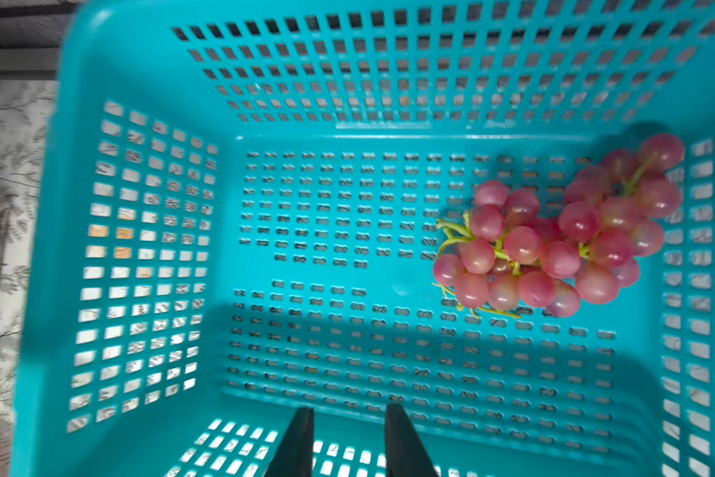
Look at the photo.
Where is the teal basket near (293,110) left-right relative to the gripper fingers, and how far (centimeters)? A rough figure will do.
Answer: Left by 4 cm
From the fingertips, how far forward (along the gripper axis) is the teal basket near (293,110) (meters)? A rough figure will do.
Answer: 0.17 m
